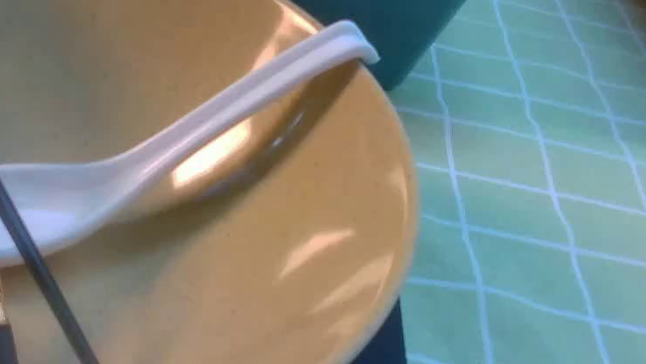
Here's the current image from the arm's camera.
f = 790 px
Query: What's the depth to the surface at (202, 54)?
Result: ~26.7 centimeters.
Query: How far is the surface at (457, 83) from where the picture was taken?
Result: ~43.7 centimeters.
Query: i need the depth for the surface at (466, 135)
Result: ~40.1 centimeters.
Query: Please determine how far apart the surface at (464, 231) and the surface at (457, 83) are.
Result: ~11.9 centimeters.
